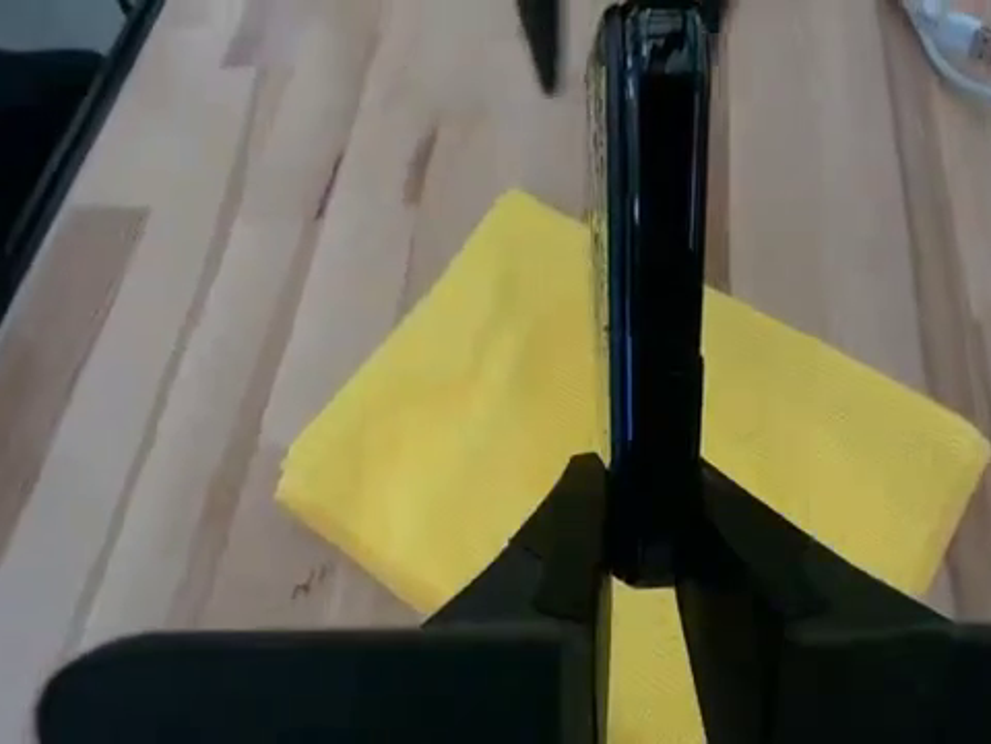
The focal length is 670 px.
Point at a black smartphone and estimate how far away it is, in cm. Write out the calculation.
Position in the image: (649, 73)
Edges: (597, 291), (701, 294)
Apparent span = √((701 − 597)² + (294 − 291)²) = 104 px
Physical span ≈ 1.2 cm
Depth = focal length × physical span ÷ apparent span = 670 × 1.2 ÷ 104 = 7.7 cm
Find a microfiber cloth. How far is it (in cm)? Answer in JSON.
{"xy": [424, 466], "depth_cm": 23.0}
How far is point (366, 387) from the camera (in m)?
0.246
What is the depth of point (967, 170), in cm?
28.1
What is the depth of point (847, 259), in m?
0.268
